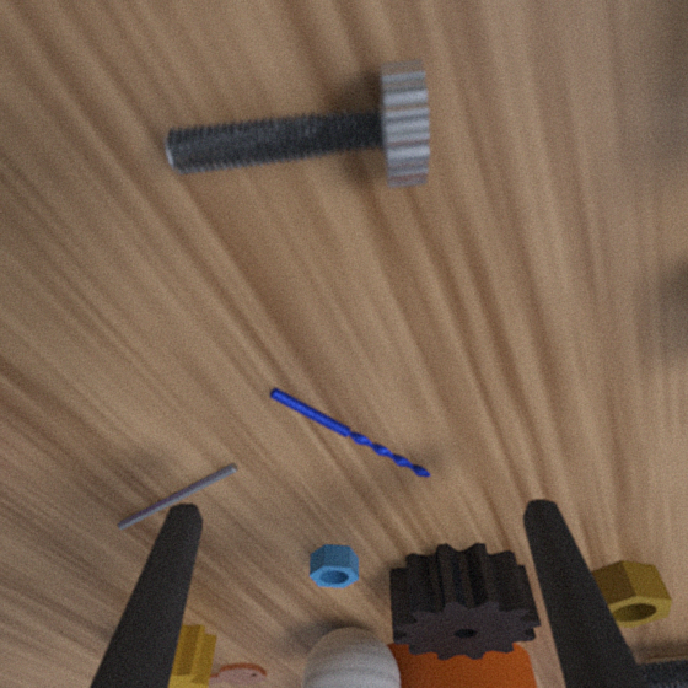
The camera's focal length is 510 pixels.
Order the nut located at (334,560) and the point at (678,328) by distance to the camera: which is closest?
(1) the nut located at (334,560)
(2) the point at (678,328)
2
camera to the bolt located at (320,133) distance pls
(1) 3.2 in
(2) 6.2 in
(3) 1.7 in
1
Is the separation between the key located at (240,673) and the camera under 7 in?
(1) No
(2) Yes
1
